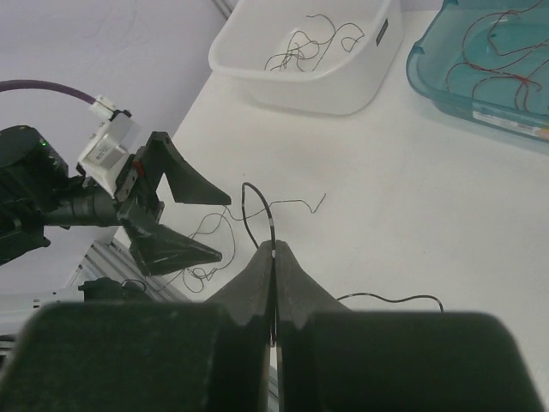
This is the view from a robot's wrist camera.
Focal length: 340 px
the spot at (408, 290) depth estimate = 47 cm.
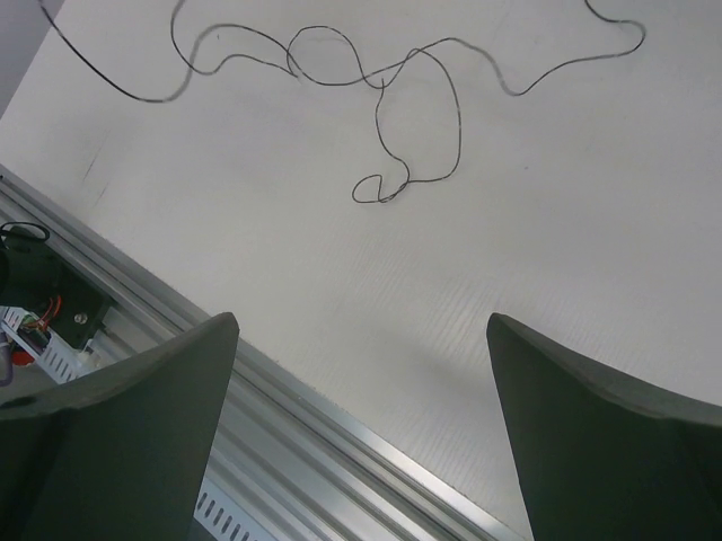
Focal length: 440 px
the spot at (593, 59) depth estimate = 37 cm.
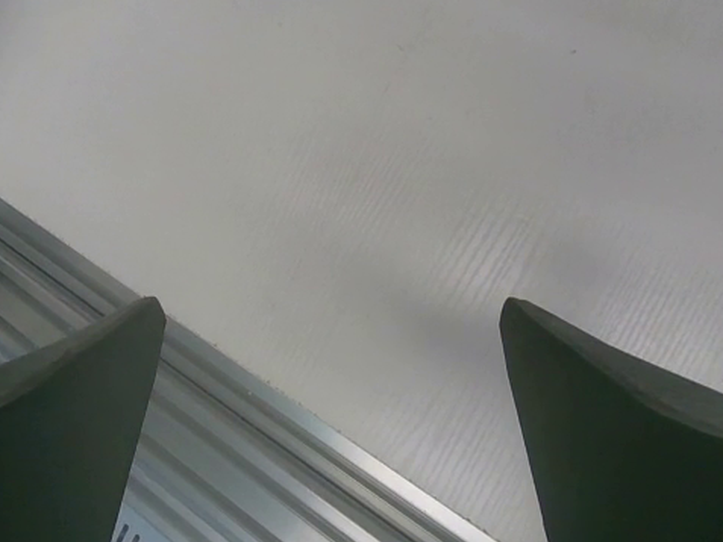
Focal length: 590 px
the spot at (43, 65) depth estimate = 44 cm.
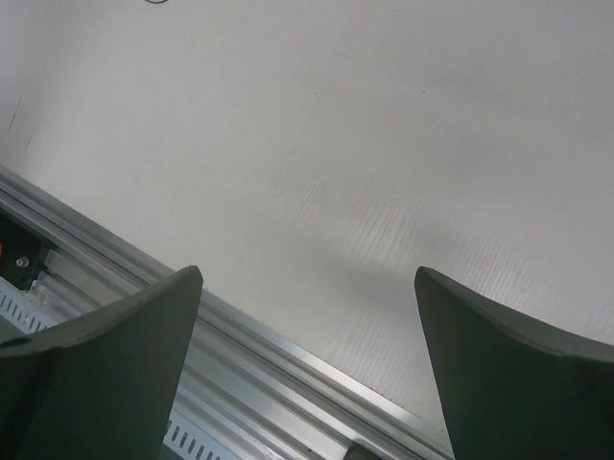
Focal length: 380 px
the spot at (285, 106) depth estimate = 37 cm.
